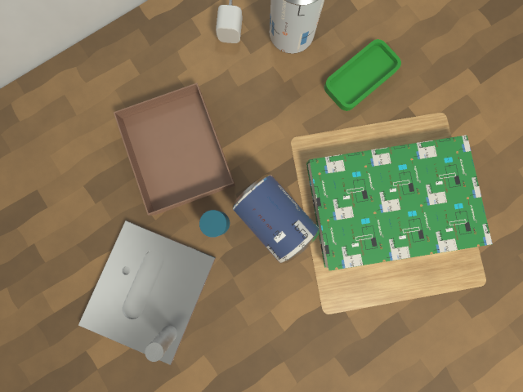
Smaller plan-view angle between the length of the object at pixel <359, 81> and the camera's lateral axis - 40°
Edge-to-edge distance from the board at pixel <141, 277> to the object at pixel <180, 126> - 23 mm
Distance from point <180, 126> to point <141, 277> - 241 mm
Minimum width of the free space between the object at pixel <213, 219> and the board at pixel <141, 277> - 30 mm
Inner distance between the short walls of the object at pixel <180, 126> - 163 mm
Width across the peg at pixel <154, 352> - 23 mm
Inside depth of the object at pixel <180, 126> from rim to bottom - 25 mm
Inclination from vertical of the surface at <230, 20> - 89°
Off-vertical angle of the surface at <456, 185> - 90°
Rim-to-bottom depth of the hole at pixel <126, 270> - 6 mm
